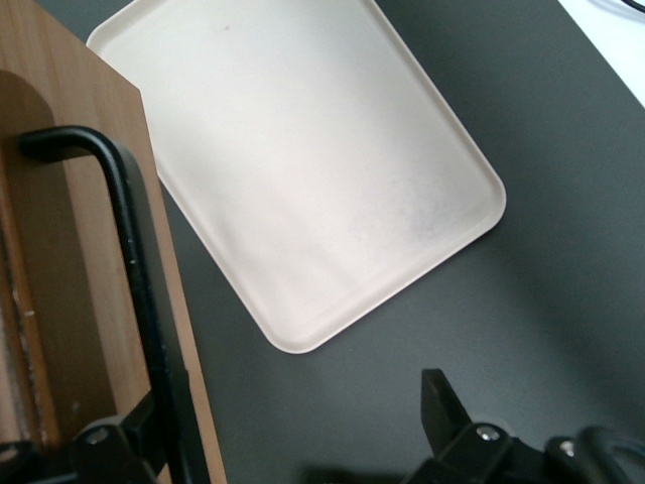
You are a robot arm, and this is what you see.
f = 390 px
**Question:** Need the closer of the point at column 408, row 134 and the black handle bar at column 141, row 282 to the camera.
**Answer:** The black handle bar at column 141, row 282 sits closer.

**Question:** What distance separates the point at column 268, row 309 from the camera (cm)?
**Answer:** The point at column 268, row 309 sits about 38.0 cm away.

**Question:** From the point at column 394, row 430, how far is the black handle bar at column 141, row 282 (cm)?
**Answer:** Roughly 33.5 cm in a straight line.

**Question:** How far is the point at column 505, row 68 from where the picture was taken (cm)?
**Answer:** Around 37.5 cm.

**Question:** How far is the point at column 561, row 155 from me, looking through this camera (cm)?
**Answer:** Depth: 37.3 cm.

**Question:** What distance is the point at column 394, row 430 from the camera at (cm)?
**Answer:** Close to 37.7 cm.

